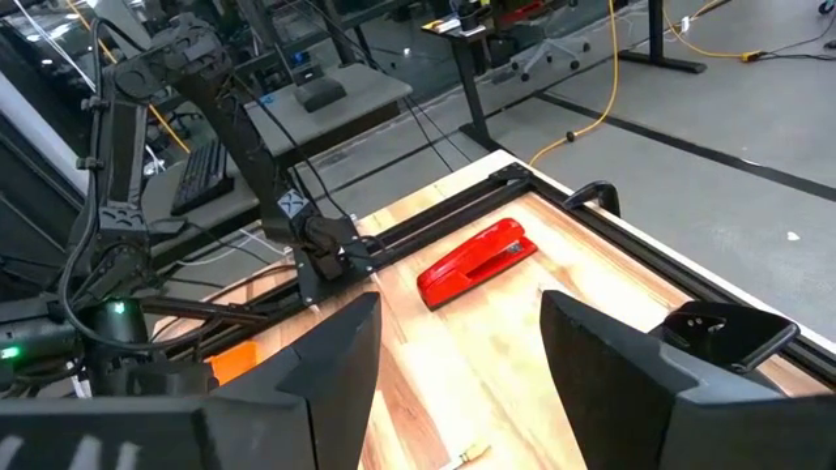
Please work out how wide the red stapler is.
Answer:
2.3 inches
Tell me how long the red stapler is, end to end.
Answer:
6.6 inches
What's the distance to the red stapler from the camera position?
Answer:
23.1 inches
